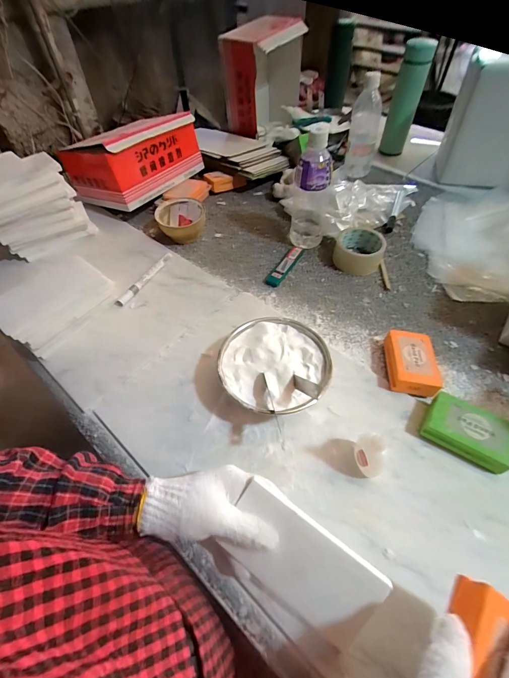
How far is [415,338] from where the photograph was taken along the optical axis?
0.467m

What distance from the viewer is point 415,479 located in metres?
0.376

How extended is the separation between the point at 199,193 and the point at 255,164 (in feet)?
0.580

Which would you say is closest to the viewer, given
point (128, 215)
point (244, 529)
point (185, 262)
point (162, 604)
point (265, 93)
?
point (162, 604)

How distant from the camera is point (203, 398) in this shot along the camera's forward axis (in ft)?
1.449

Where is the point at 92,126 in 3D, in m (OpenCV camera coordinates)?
(-1.034, -1.363, 2.043)

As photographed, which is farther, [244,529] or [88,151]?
[88,151]

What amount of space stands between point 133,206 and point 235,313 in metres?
0.342

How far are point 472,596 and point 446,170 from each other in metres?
0.844

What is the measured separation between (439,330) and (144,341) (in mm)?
479

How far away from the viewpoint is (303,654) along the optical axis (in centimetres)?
29.3

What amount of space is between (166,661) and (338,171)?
845 mm

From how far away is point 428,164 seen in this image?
2.792 ft

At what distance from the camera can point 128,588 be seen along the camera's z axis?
21.1 cm

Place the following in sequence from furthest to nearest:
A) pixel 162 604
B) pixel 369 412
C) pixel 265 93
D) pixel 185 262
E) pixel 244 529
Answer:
pixel 265 93 > pixel 185 262 > pixel 369 412 > pixel 244 529 > pixel 162 604

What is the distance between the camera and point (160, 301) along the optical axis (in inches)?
21.74

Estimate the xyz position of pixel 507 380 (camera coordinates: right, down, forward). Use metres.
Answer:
(0.369, 0.060, 0.466)

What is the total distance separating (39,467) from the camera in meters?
0.297

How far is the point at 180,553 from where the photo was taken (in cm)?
35.2

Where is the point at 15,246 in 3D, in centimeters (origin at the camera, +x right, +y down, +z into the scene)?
(-45.3, -17.6, 60.6)

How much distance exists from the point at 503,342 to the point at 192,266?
0.539 metres

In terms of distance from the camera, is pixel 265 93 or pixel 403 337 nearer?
pixel 403 337

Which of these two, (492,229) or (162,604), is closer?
(162,604)
